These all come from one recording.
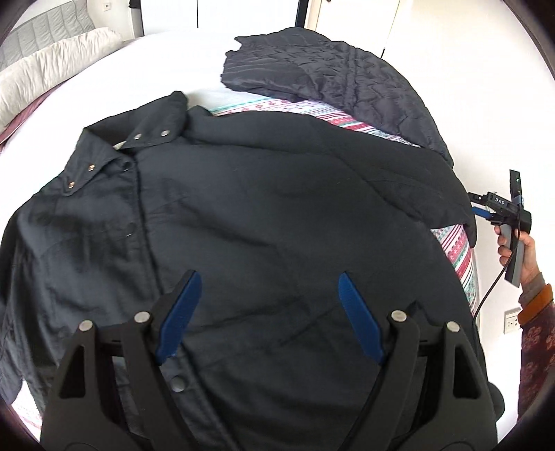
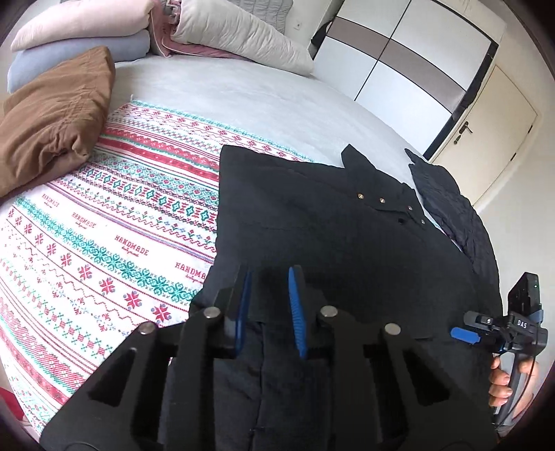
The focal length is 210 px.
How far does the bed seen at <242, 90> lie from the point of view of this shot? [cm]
57
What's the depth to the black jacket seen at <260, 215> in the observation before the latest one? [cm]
22
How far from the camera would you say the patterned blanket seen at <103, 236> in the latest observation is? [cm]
17
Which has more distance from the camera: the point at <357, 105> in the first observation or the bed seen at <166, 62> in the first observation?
bed seen at <166, 62> in the first observation
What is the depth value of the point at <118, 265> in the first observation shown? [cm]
20
